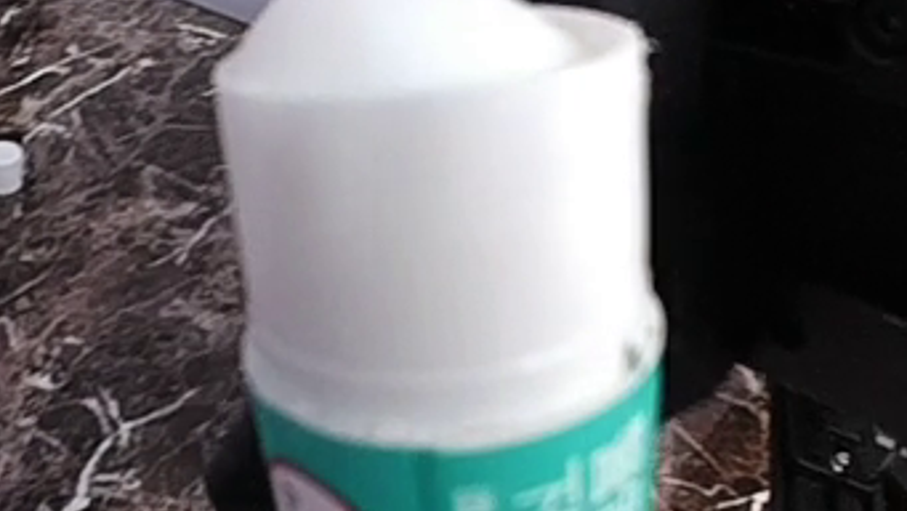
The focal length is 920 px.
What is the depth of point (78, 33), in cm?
62.3
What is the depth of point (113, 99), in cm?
57.7
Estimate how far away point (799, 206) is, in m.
0.11
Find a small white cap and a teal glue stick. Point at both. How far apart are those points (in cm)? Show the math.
Small white cap: at (1, 161), depth ≈ 47.2 cm
Teal glue stick: at (437, 137), depth ≈ 3.8 cm
Offset across the image ≈ 27.9 cm
Depth offset = 47.2 − 3.8 = 43.4 cm
Total distance = √(offset across the image² + depth offset²) = √(27.9² + 43.4²) = 51.6 cm
